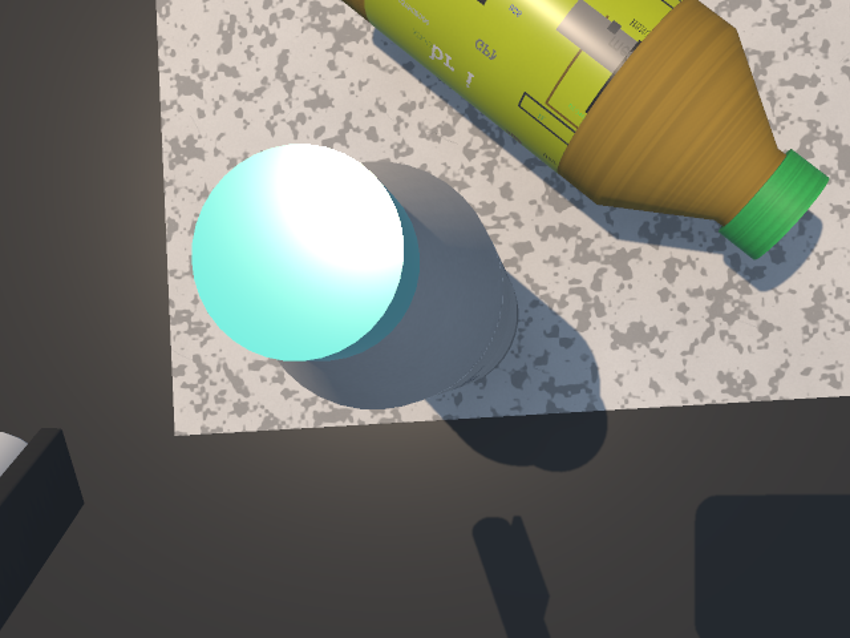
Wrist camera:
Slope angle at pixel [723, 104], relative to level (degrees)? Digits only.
32
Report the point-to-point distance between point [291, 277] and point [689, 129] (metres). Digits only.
0.131
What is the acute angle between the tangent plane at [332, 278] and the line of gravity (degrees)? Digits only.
90
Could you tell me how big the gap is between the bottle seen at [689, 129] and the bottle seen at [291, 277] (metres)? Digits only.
0.031
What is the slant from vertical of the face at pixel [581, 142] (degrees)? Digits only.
37
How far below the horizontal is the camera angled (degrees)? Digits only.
80
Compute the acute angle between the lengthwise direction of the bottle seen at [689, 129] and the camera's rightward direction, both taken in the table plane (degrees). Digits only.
40
